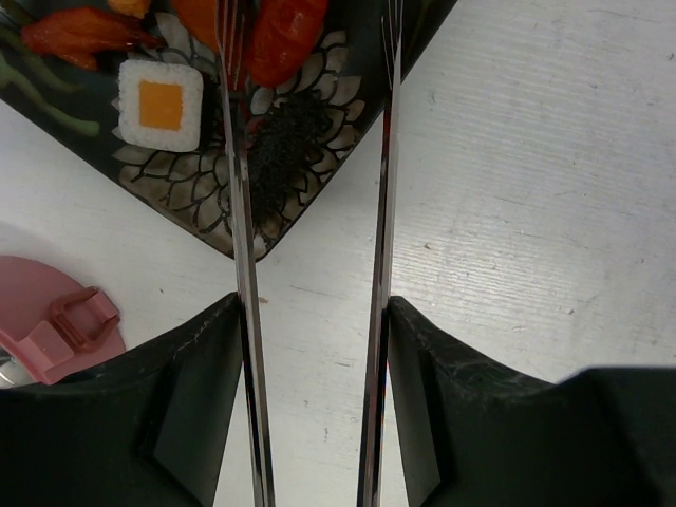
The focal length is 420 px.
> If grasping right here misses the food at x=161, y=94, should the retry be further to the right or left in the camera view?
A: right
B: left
B: left
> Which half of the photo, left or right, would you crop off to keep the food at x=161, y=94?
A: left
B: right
B: right
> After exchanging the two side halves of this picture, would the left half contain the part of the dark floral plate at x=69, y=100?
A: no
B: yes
A: no
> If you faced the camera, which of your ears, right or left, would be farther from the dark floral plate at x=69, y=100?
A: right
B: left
B: left
